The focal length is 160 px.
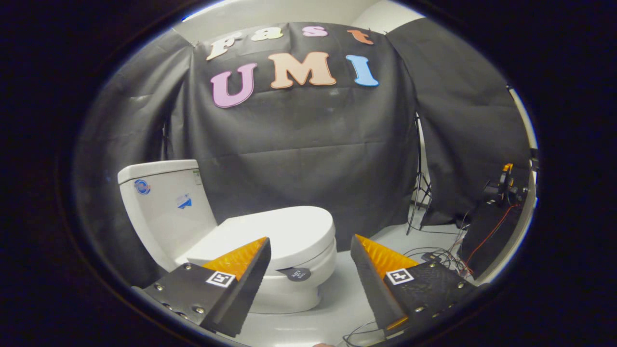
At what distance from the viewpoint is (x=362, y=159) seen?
0.827 m

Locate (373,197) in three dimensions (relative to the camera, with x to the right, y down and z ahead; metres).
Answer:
(0.356, 0.119, 0.882)

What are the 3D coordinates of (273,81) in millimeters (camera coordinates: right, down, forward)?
(-229, -654, 729)

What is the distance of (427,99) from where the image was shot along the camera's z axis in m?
0.743

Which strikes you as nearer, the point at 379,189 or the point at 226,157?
the point at 226,157

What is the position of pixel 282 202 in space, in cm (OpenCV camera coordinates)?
(-16.5, 14.0, 84.2)

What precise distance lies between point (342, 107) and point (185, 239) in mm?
1004

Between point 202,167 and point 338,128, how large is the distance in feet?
2.699

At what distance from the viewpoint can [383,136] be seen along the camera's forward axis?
80.8cm

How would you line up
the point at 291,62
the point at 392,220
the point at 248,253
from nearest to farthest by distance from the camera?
the point at 248,253 → the point at 291,62 → the point at 392,220

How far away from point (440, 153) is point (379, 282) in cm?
117.8

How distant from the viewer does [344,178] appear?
2.759ft

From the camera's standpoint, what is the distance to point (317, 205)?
2.812ft

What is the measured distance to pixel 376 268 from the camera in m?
0.084

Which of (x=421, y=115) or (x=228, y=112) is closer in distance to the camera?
(x=228, y=112)

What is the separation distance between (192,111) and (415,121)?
4.862 feet

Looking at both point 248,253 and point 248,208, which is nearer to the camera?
point 248,253

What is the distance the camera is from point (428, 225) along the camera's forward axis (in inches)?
38.25

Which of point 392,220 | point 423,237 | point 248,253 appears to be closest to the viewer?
point 248,253

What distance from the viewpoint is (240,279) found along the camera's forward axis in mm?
69

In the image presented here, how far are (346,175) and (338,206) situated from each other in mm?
207

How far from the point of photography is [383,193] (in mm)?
886

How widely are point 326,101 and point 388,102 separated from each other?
38.3 centimetres
